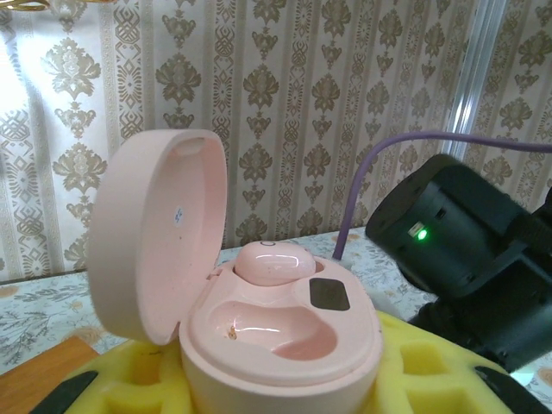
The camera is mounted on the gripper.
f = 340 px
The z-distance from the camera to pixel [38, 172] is 18 inches.
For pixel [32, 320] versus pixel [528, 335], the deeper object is pixel [32, 320].
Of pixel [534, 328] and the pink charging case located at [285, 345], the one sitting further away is pixel [534, 328].
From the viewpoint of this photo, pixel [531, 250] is 7 inches away.
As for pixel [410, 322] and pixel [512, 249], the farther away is pixel [410, 322].
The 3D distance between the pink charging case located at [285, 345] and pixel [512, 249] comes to 7 inches.
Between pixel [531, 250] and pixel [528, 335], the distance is 2 inches.
